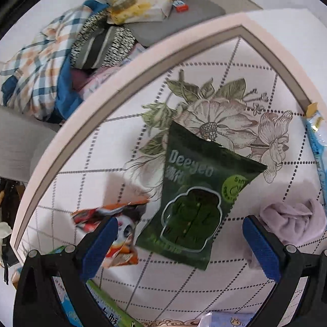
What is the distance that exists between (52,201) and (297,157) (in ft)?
1.116

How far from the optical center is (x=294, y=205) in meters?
0.123

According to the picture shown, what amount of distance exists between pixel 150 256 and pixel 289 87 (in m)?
0.265

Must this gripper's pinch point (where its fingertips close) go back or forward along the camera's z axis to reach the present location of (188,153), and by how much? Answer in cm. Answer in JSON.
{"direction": "back", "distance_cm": 1.8}

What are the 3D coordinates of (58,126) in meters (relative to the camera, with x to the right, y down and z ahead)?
(-0.482, -0.170, 0.571)

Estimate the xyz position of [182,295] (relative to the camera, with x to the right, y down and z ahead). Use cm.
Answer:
(2.1, 18.3, 15.5)

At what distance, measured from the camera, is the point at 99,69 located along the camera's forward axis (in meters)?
0.583

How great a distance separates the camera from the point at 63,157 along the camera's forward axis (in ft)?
0.603

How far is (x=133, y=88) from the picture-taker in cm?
15.9

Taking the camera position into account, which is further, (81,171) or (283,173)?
(81,171)

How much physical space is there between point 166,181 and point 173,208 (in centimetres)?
2.2

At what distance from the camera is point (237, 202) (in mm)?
139

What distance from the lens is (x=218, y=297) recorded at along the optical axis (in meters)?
0.145

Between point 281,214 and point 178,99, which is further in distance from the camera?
point 178,99

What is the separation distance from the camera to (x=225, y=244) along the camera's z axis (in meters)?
0.143

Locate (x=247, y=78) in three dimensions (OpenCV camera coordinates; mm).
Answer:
(88, -95, 132)

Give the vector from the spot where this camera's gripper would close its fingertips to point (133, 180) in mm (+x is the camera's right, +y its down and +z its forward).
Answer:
(-45, -24, 33)

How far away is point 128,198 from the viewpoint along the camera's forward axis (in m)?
0.164

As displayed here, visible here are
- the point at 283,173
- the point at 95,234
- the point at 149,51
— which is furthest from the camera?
the point at 149,51

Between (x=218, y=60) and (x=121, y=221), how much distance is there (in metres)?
0.197

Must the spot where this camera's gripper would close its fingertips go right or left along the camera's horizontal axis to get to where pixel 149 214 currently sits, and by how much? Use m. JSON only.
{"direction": "left", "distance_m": 0.029}

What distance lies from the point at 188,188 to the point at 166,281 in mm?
146

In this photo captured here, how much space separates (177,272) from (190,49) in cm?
26.8

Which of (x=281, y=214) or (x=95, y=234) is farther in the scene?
(x=281, y=214)

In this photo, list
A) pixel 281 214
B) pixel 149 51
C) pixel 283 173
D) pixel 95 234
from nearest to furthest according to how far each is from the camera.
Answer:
pixel 95 234
pixel 281 214
pixel 283 173
pixel 149 51

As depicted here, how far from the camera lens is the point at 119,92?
16.2 cm

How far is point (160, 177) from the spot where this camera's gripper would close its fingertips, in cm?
4.2
